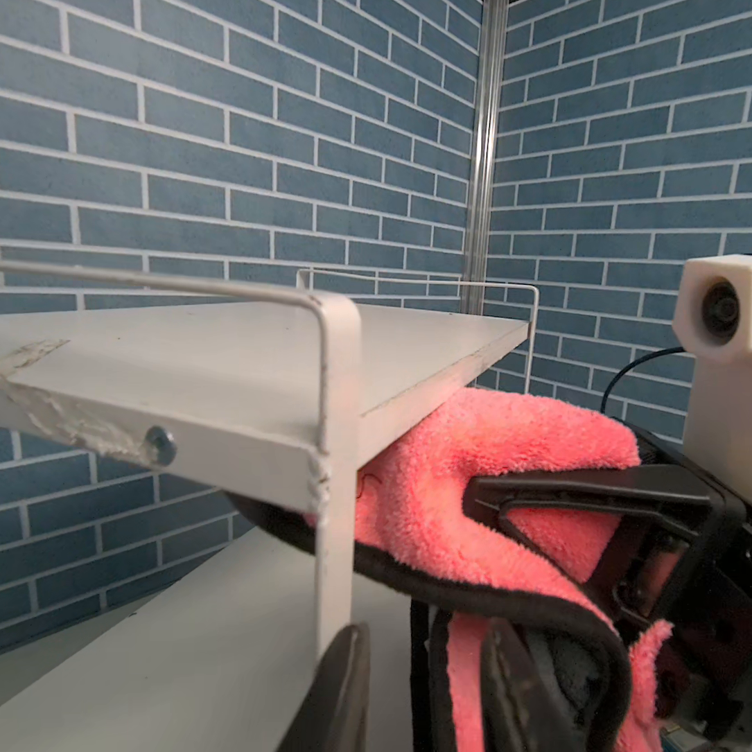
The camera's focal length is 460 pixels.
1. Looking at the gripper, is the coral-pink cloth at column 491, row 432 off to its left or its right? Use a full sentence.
In this image, the coral-pink cloth at column 491, row 432 sits on the gripper's right.
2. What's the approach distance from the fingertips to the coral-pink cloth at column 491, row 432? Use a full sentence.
The gripper's remaining advance to be level with the coral-pink cloth at column 491, row 432 is 5.1 cm.
